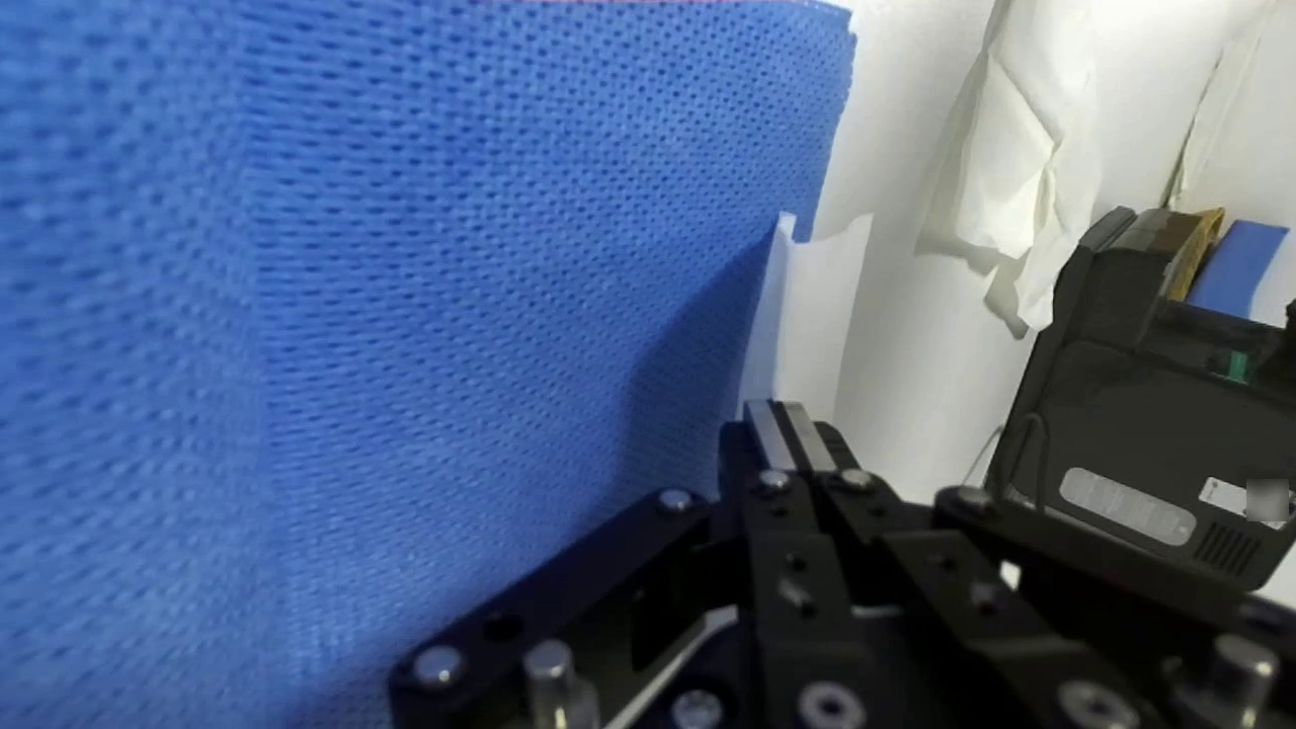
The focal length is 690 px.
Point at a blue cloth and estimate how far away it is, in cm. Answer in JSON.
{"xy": [1226, 285], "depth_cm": 123.8}
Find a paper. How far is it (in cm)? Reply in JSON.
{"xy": [812, 271], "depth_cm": 18.0}
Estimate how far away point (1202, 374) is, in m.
0.605
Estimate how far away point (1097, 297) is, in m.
0.625
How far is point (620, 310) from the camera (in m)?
0.185
